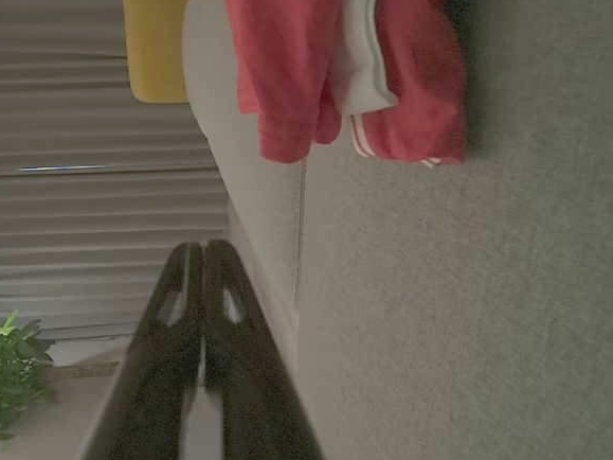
Question: At what distance from the camera does point (152, 237) appear? A rough figure will do.
Answer: 4.0 m, roughly.

Question: Measured from the camera, is point (125, 178) farther than point (474, 131)?
Answer: yes

Question: what is distance of point (105, 204) to the camera
A rough figure will do.
Answer: Maybe 3.8 m.

